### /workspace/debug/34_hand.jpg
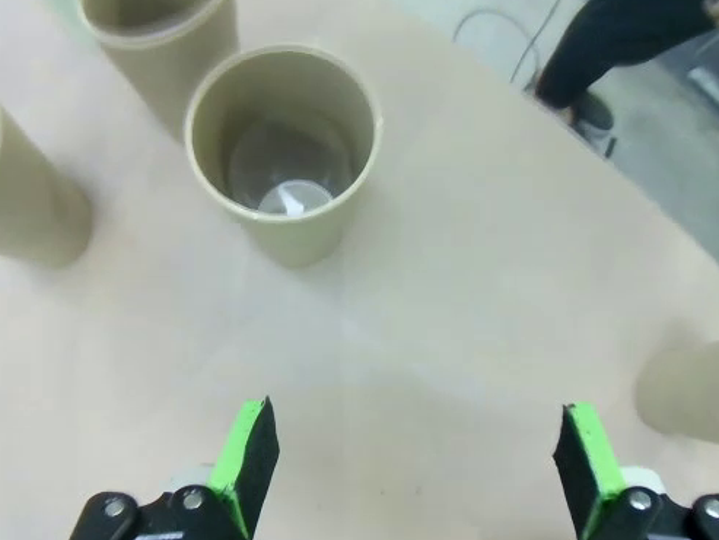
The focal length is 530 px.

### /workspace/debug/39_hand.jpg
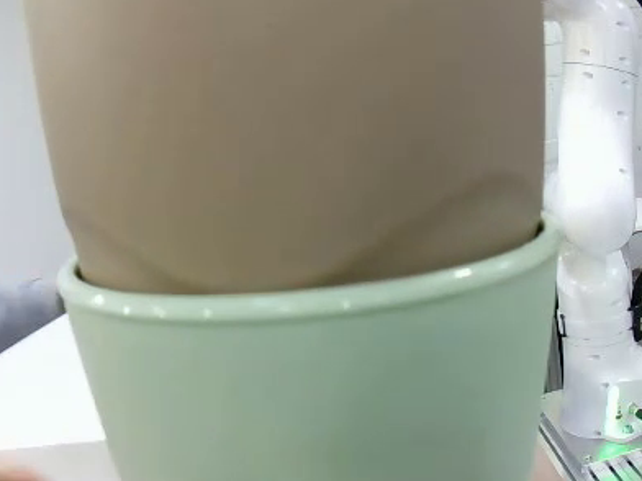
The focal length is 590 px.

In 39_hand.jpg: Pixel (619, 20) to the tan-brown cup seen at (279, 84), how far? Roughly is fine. ~766 mm.
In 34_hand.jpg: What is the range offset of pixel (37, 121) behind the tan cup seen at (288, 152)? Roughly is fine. ~62 mm.
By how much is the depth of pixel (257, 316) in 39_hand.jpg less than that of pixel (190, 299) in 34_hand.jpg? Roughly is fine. 311 mm.
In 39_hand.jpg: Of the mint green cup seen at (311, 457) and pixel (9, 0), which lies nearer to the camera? The mint green cup seen at (311, 457).
